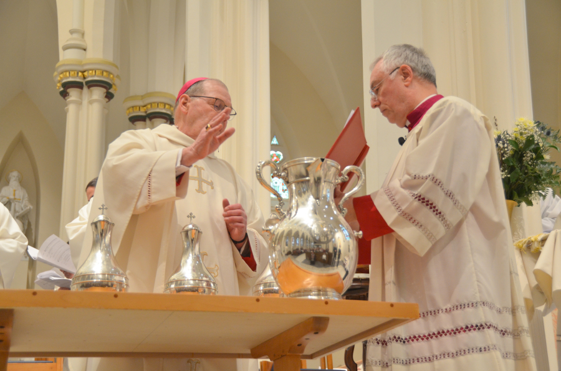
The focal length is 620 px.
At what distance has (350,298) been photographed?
4.14 metres

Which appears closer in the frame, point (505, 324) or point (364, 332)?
point (364, 332)

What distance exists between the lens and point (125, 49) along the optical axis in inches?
540

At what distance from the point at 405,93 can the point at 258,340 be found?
4.95ft

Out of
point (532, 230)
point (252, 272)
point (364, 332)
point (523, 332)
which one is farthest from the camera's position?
point (532, 230)

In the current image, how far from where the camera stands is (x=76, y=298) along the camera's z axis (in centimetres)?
157

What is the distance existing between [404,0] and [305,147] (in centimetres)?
920

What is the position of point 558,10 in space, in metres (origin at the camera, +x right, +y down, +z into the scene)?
(4.86, -3.06, 10.85)

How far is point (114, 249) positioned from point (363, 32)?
3143mm

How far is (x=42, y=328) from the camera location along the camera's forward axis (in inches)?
72.5

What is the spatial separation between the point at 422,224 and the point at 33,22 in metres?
14.9

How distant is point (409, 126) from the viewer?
10.2 ft

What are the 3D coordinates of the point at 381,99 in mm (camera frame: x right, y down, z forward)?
(511, -438, 3150)

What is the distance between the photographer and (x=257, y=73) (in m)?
6.64

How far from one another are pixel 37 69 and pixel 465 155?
15005 mm

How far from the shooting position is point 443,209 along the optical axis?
8.45 feet

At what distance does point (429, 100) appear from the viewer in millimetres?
3006

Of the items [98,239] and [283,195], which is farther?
[283,195]

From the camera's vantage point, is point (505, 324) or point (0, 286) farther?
point (0, 286)

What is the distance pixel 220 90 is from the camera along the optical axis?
351 cm

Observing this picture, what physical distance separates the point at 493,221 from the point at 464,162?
0.94 ft

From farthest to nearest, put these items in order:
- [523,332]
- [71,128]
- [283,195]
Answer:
[283,195], [71,128], [523,332]

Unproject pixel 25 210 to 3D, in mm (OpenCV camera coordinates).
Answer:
(-6017, 582, 14664)
